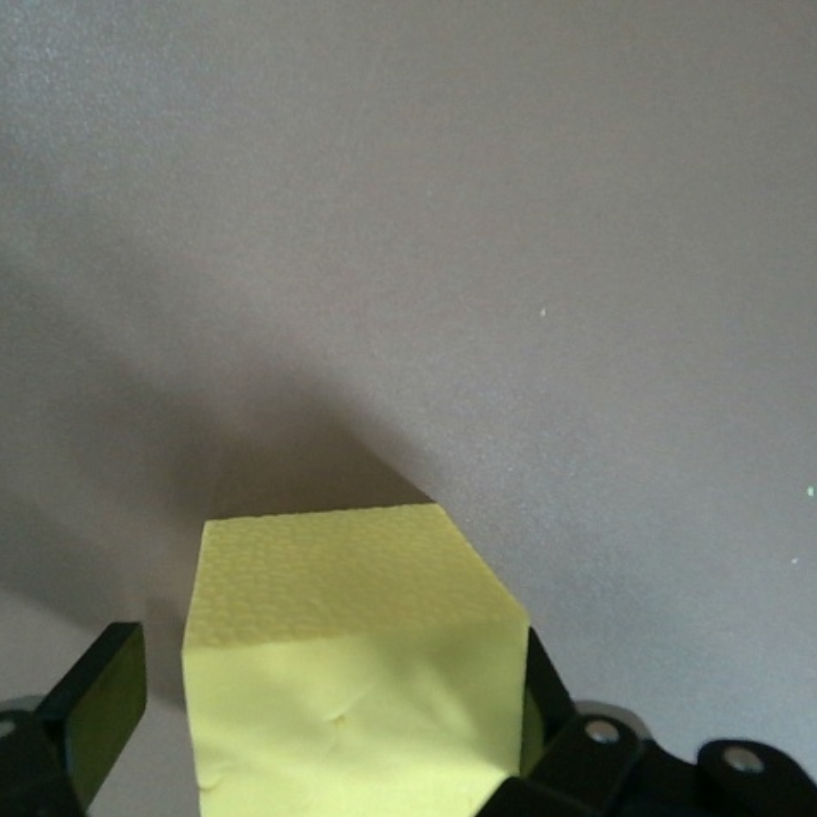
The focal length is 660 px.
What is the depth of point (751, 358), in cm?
18.0
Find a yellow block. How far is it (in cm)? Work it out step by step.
Pixel: (354, 645)
Edges: (183, 662), (523, 662)
Apparent span = 523 - 183 = 340 px
True span ≈ 5.9 cm
Distance from the camera = focal length · true span / apparent span = 660 · 5.9 / 340 = 11.5 cm
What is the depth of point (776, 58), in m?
0.163
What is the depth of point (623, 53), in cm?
15.7
